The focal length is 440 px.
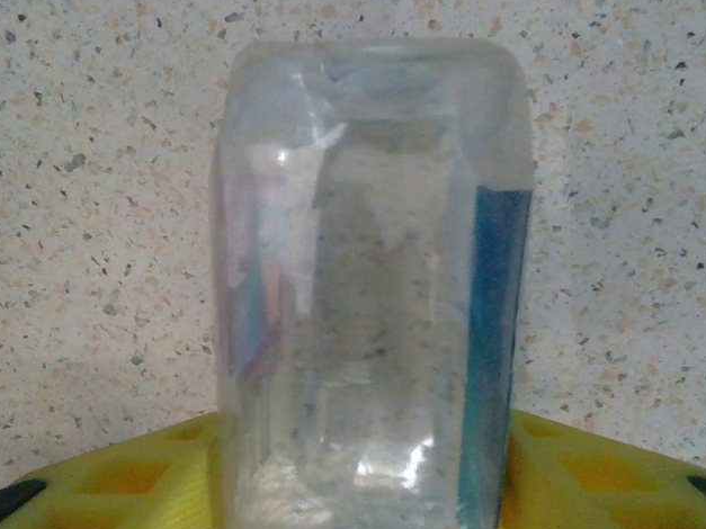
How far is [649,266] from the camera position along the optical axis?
110mm

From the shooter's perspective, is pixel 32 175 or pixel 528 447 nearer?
pixel 528 447

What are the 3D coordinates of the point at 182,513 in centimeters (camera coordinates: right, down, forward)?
(-2.4, 3.6, 6.2)

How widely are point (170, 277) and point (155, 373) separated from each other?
3.1cm

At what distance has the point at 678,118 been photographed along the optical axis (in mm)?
104

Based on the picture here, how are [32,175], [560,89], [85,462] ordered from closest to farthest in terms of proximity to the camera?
[85,462], [560,89], [32,175]

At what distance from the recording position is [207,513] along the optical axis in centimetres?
7.1

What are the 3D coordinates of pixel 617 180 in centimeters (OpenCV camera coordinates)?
(6.5, -2.1, 10.8)

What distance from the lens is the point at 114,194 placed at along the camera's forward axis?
5.00 inches

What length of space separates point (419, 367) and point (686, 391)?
0.275ft

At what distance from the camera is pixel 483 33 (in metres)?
0.11

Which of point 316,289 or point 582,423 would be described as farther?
point 582,423

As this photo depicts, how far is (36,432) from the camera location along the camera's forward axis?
14.3 centimetres

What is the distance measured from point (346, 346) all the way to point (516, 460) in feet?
0.12

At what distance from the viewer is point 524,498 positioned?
7.2 centimetres

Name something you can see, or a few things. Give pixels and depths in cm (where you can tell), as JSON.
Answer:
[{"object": "table", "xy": [94, 163], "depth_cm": 12.7}, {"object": "clear bottle", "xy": [364, 276]}]

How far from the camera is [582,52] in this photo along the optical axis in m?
0.10
